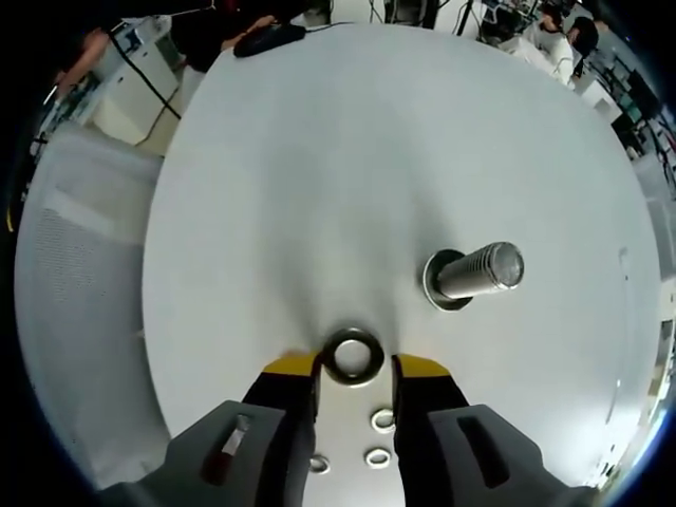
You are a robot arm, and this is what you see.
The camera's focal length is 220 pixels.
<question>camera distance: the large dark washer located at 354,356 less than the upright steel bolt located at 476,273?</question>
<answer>no</answer>
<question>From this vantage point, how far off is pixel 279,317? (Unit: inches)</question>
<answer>5.0in.</answer>
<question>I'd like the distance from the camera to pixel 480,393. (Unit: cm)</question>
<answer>Close to 11.3cm.</answer>
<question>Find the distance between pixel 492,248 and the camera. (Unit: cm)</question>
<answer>Looks like 6.9cm.</answer>
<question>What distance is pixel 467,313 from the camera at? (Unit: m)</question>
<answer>It's roughly 0.125m from the lens.</answer>
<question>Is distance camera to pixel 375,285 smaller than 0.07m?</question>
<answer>no</answer>
